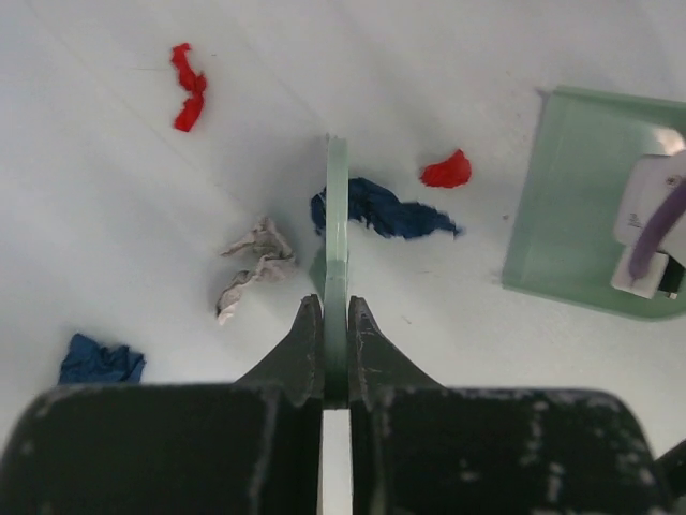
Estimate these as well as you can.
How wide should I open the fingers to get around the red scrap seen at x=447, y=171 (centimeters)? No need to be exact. 2
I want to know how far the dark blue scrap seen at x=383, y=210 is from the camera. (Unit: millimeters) 294
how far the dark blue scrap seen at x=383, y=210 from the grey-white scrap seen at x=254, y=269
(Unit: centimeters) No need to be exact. 10
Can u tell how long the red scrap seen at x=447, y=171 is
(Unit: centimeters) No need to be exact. 3
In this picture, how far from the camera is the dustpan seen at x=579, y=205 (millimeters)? 305
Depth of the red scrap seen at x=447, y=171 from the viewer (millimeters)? 296
